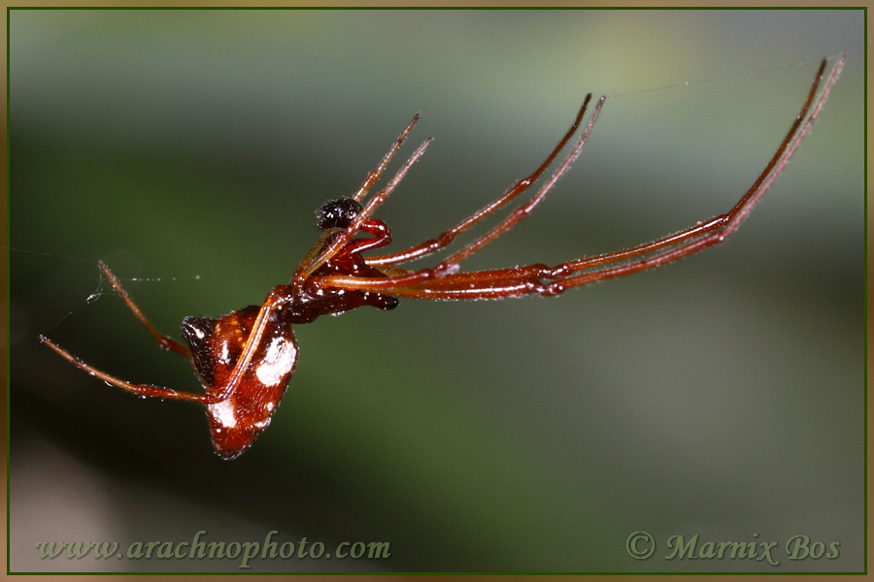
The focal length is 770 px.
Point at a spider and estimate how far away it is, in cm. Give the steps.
Position in the image: (354, 280)
Edge pixels: (104, 379), (844, 59)
Size in pixels = √((844 - 104)² + (379 - 59)²) = 806 px
True size ≈ 1.2 cm
Distance = focal length · true size / size in pixels = 770 · 1.2 / 806 = 1.1 cm
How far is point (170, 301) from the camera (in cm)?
1.6
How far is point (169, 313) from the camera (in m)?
0.016
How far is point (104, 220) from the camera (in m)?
0.016
